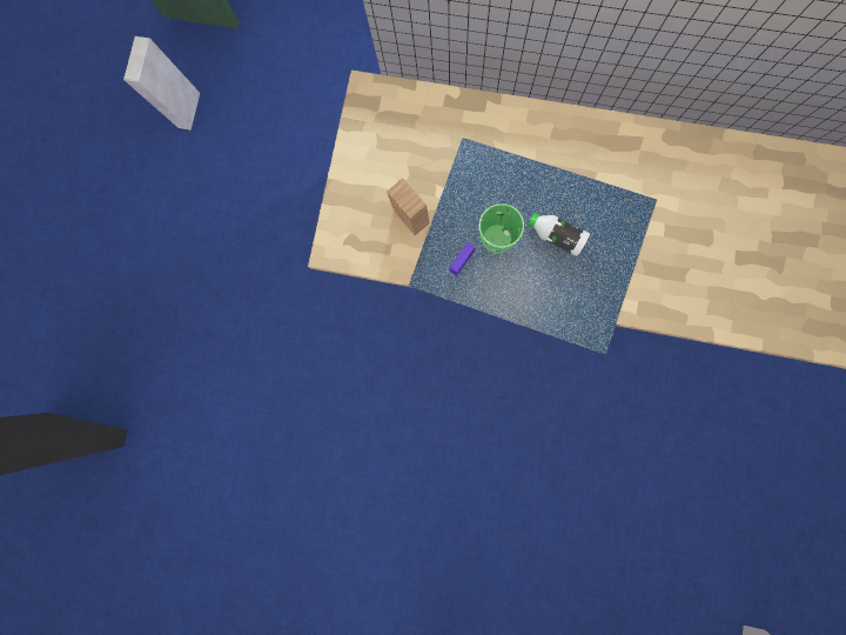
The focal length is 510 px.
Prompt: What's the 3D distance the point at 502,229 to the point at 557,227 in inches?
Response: 5.0 inches.

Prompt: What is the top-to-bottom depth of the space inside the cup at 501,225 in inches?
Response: 4.3 inches.

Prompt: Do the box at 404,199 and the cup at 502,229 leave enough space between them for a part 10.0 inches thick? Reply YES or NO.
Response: NO.

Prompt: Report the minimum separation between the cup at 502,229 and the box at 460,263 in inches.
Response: 0.8 inches.

